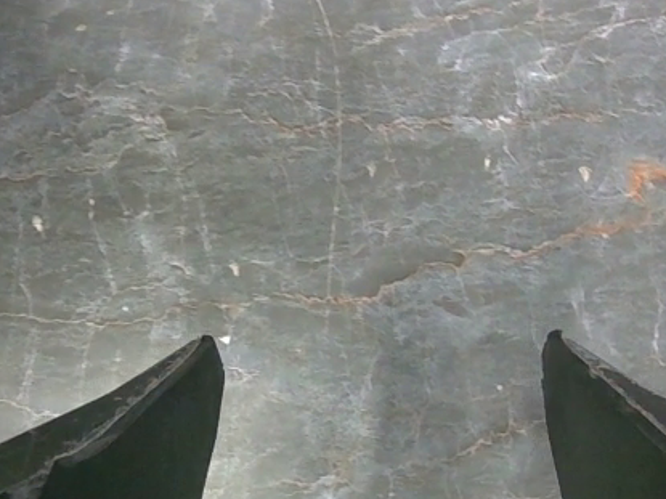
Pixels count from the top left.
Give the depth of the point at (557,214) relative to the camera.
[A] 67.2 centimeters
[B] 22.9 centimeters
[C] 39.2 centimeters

B

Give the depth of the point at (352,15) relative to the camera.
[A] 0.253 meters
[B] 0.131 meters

A

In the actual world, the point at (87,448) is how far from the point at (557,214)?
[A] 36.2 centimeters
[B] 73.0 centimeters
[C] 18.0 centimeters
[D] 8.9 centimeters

C

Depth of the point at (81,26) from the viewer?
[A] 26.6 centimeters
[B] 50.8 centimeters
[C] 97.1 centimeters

A

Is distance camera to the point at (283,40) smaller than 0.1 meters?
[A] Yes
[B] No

B

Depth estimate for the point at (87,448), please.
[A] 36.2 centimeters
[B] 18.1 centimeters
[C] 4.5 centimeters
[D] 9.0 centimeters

D

